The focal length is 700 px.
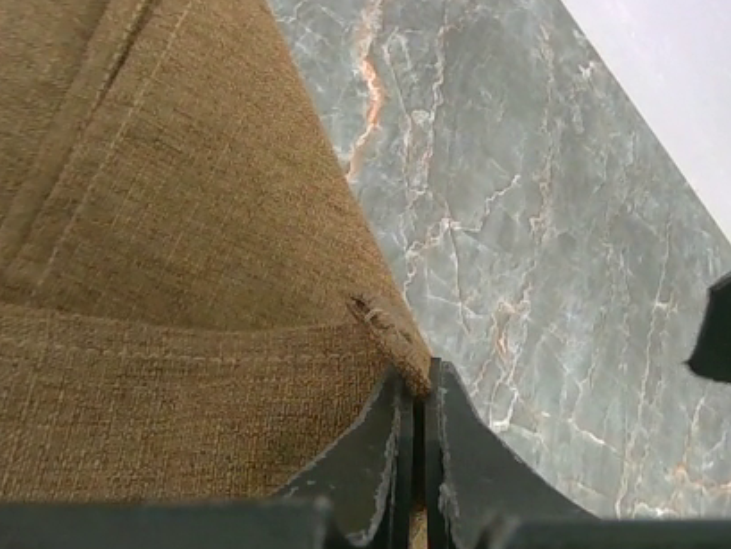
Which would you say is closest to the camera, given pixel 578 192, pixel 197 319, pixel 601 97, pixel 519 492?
pixel 519 492

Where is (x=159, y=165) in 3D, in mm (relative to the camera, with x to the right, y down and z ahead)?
(-56, -30, 197)

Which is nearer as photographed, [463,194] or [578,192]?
[463,194]

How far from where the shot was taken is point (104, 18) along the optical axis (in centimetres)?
21.3

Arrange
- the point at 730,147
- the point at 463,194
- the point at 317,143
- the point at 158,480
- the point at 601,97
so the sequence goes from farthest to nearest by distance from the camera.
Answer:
the point at 730,147 > the point at 601,97 > the point at 463,194 > the point at 317,143 > the point at 158,480

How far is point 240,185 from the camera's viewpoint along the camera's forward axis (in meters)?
0.203

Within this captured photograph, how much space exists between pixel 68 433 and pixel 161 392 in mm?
21

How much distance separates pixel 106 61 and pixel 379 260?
0.313ft

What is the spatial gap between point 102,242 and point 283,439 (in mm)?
71

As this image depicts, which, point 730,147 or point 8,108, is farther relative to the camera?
point 730,147

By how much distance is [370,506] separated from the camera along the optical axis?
76mm

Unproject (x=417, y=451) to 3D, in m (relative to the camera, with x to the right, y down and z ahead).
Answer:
(0.008, 0.025, 0.100)

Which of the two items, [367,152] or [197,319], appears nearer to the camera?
[197,319]

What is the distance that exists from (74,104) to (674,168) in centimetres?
34.5

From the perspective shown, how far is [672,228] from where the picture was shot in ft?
1.271

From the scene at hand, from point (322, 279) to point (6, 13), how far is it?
114mm

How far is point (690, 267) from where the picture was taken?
1.265ft

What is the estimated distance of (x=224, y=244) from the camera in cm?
19.7

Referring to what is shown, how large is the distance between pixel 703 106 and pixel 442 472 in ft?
1.323

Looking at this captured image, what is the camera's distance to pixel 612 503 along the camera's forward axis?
0.279m

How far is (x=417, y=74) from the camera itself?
0.299 metres

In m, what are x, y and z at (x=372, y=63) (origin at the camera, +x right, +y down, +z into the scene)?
(0.003, -0.085, 0.285)

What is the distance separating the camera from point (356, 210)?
216 mm
